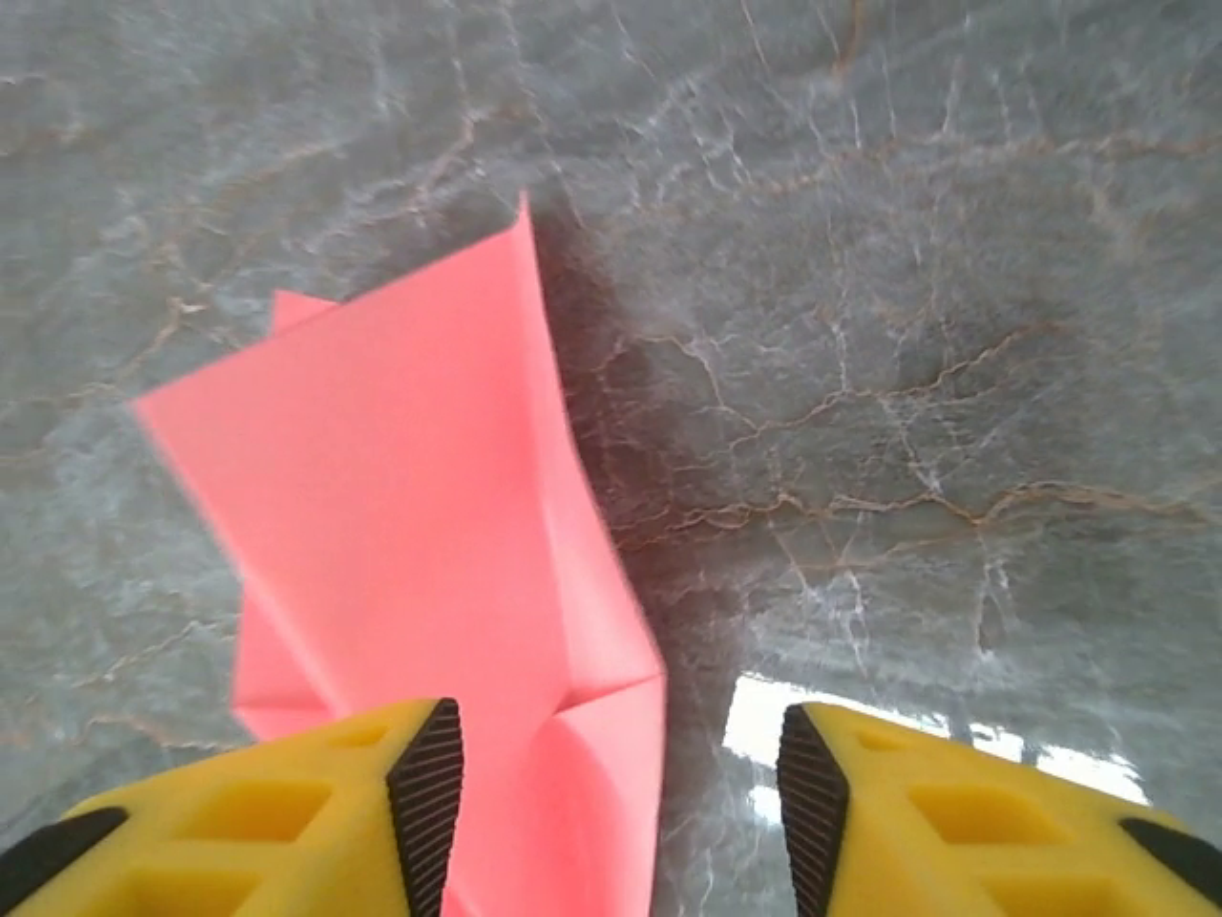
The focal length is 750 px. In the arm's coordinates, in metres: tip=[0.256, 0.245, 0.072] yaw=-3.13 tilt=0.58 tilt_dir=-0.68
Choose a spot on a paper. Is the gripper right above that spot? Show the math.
Paper: at (379, 463)
Spot straight below the gripper: (753, 608)
Error right in the picture ~ -0.055 m
Error up in the picture ~ 0.030 m
Picture right, in the arm's axes = (cos(yaw), sin(yaw)) = (cos(-3.13), sin(-3.13)) = (-1.000, -0.012)
Picture up, in the arm's axes = (-sin(yaw), cos(yaw)) = (0.012, -1.000)
Move = error right * picture right + error up * picture up = -0.055 * (-1.000, -0.012) + 0.030 * (0.012, -1.000) = (0.055, -0.029) m
New position = tip + move = (0.256, 0.245) + (0.055, -0.029) = (0.311, 0.216) m
Distance to move = sqrt(0.055**2 + (-0.029)**2) = 0.062 m
Lined up (within 0.02 m)? 0.062 >= 0.02, so no
